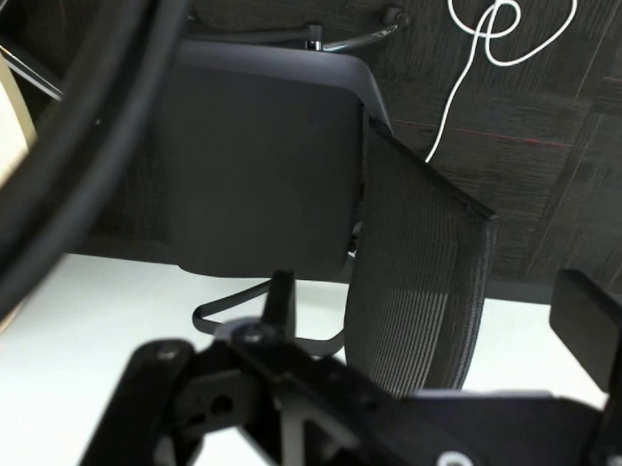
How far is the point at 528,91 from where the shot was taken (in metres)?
1.299

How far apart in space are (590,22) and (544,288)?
2.970 feet

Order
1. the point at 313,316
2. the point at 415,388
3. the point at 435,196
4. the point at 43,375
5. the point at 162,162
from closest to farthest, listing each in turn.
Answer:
the point at 435,196
the point at 415,388
the point at 162,162
the point at 43,375
the point at 313,316

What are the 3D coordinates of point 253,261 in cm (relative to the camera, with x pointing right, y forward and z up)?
(-12.5, 105.3, -6.2)

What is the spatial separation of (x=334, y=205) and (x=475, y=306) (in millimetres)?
533

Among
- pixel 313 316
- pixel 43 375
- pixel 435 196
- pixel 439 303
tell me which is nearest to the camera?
pixel 435 196

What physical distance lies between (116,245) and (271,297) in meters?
1.540

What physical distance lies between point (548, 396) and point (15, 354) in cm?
135.1

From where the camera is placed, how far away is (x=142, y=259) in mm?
1534

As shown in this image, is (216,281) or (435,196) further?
(216,281)

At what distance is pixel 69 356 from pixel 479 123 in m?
1.256

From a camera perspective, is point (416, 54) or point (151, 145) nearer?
point (416, 54)

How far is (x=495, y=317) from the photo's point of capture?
157.8cm

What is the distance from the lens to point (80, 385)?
113.5 cm

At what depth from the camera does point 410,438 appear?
2.89 inches

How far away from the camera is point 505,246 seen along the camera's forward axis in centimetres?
161.0

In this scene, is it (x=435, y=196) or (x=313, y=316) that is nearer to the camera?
(x=435, y=196)

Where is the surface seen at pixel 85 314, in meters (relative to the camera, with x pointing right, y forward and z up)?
(-0.608, 1.317, -0.221)

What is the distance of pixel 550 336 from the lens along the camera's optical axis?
5.030 ft

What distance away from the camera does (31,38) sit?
1255mm

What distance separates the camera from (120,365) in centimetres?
119.8

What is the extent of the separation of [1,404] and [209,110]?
804 millimetres

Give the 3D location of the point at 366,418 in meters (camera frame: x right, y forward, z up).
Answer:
(0.010, 0.081, -0.032)
